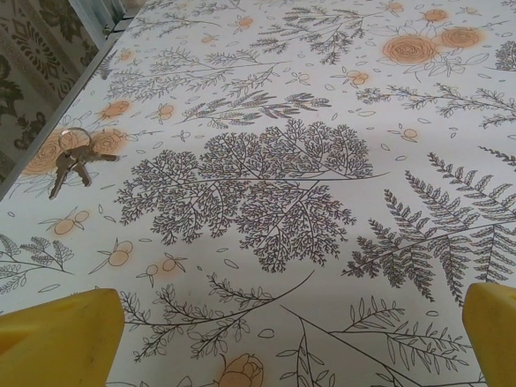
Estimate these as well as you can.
Q1. If the image were cropped to keep only x < width / 2, would the part of the table cover located at (338, 144) be cut out?
A1. yes

Q2. On which side should I place a label so it sits over the table cover located at (338, 144), right or left?
A2. right

